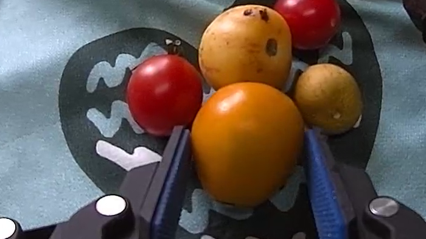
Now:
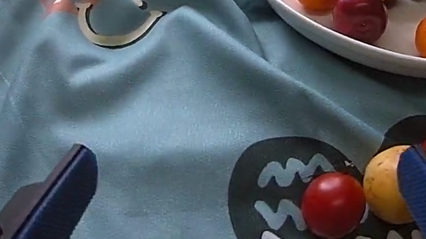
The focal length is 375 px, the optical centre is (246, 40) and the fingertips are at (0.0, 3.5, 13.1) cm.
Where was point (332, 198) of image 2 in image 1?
[155, 84]
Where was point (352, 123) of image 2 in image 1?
[181, 0]
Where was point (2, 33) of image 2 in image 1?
out of view
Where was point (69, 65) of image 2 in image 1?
out of view
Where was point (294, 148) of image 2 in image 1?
[124, 43]
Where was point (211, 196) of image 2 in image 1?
[42, 113]
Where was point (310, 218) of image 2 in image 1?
[135, 113]
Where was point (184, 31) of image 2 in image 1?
out of view
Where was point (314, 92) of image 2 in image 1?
out of view
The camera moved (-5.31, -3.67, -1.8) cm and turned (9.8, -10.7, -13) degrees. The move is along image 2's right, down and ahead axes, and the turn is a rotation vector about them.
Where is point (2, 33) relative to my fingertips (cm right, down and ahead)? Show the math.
Match in image 1: out of view, so can't triangulate
Estimated depth ≈ 23.8 cm
Right of the camera ≈ -18.3 cm
Down from the camera ≈ -0.5 cm
From the fingertips = (right, down, depth) - fingertips = (-18.3, -0.5, 23.8) - (0.0, 3.5, 13.1) = (-18.3, -4.0, 10.7) cm
Between the fingers? no
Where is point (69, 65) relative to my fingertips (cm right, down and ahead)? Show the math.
Match in image 1: out of view, so can't triangulate
Estimated depth ≈ 22.4 cm
Right of the camera ≈ -11.5 cm
Down from the camera ≈ 1.7 cm
From the fingertips = (right, down, depth) - fingertips = (-11.5, 1.7, 22.4) - (0.0, 3.5, 13.1) = (-11.5, -1.8, 9.3) cm
Between the fingers? no
